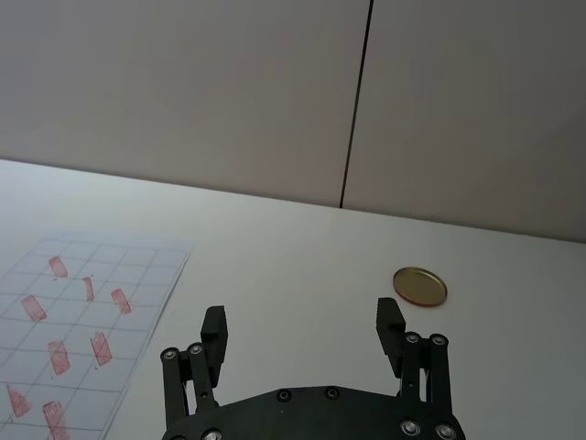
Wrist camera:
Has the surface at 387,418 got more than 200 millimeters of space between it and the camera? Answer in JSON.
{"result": false}
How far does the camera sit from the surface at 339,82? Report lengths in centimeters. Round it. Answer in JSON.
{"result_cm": 48}
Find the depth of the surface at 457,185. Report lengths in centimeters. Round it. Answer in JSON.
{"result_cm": 53}
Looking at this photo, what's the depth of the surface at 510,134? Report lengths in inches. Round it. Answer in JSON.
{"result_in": 19}
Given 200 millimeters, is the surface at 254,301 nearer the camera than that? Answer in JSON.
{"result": false}
